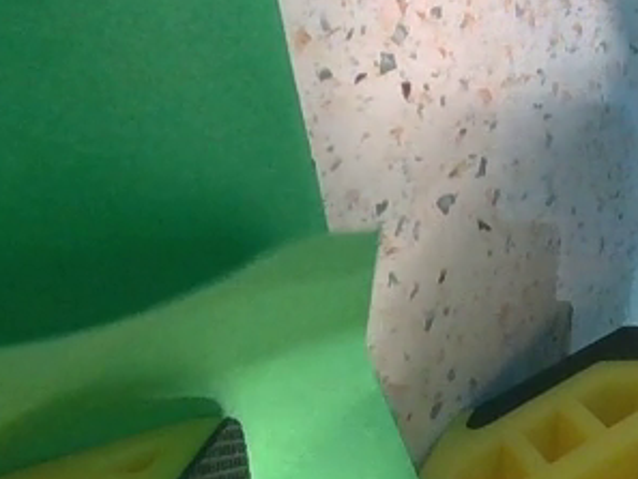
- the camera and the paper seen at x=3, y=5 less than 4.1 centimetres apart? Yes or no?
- no
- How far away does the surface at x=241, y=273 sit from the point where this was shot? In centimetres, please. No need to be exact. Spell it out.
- ten centimetres
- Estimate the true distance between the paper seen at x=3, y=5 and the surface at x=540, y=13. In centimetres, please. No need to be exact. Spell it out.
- nine centimetres
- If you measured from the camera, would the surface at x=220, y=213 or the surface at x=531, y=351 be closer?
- the surface at x=220, y=213
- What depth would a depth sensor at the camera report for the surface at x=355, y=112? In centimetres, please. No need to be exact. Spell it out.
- eleven centimetres
